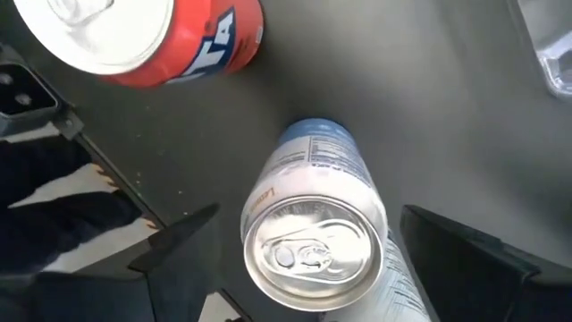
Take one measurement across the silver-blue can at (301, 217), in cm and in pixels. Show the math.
Physical size ≈ 6.1 cm
Edges: (240, 228), (382, 203)
Apparent size = √((382 − 240)² + (228 − 203)²) = 144 px
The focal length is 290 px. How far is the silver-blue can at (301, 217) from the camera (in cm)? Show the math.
Distance from the camera = focal length × physical size ÷ apparent size = 290 × 6.1 ÷ 144 = 12.3 cm
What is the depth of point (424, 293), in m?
0.262
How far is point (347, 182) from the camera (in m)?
0.118
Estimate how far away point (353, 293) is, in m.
0.127
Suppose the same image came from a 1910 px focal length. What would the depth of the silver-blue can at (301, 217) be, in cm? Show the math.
Distance from the camera = focal length × physical size ÷ apparent size = 1910 × 6.1 ÷ 144 = 80.9 cm
